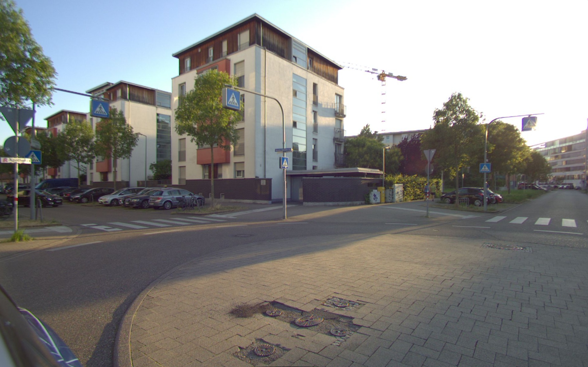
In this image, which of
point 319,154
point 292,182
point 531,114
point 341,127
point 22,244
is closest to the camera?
point 22,244

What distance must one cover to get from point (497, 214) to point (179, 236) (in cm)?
1946

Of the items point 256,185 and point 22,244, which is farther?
point 256,185

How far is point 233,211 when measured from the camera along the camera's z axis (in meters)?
19.3

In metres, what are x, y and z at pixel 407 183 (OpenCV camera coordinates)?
(10.78, 0.14, 27.98)

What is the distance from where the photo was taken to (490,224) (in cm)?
1449

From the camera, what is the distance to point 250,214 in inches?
710

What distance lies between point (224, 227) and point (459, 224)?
1094 cm

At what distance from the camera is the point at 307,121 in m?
30.1

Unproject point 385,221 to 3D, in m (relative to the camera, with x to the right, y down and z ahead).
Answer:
(4.91, 1.96, 15.65)

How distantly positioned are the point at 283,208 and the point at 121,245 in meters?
12.6

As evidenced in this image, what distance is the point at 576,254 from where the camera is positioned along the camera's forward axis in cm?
740

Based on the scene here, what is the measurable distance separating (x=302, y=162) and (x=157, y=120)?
1032 inches

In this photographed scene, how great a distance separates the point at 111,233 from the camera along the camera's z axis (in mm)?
10926

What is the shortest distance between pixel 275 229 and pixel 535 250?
815 cm

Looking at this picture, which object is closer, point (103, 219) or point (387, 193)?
point (103, 219)

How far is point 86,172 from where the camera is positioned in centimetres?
4792

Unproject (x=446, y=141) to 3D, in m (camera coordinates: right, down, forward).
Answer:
(10.89, -2.77, 21.19)

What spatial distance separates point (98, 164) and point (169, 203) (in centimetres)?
2935

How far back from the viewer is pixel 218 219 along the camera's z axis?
1632 centimetres

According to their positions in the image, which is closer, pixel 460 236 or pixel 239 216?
pixel 460 236

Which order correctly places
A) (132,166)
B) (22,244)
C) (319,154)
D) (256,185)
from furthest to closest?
1. (132,166)
2. (319,154)
3. (256,185)
4. (22,244)

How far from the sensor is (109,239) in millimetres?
9643
